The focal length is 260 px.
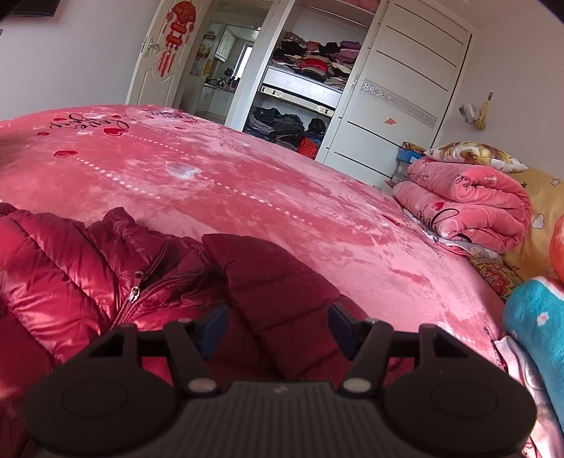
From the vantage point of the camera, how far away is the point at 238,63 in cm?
381.6

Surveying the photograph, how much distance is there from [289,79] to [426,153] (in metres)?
1.41

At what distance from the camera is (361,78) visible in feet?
5.76

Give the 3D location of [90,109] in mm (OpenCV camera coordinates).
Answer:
(-718, -509, 684)

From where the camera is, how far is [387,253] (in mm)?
475

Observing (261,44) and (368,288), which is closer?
(368,288)

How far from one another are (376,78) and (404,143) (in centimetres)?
60.1

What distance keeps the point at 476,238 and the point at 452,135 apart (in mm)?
1420

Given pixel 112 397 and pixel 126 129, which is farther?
pixel 126 129

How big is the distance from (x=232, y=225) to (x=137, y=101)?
2.44 m

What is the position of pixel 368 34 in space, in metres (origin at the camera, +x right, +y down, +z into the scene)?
(0.712, -1.744, 1.561)

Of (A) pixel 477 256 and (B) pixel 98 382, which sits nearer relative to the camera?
(B) pixel 98 382

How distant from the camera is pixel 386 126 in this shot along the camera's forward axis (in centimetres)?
189.6

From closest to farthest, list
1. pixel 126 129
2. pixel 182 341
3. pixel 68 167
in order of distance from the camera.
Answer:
pixel 182 341 < pixel 68 167 < pixel 126 129

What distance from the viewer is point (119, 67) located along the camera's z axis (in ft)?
4.92

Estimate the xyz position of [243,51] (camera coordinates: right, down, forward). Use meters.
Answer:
(-0.683, -3.431, 3.695)

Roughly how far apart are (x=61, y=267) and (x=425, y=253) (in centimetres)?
67.4

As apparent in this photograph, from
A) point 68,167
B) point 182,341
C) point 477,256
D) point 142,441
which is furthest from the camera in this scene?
point 477,256

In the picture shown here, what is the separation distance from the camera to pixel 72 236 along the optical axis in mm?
153

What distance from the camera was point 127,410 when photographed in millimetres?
41

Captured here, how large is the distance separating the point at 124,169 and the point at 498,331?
75.4 cm

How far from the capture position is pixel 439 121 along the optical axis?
179.0 centimetres

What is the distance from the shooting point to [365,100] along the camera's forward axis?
1.83m
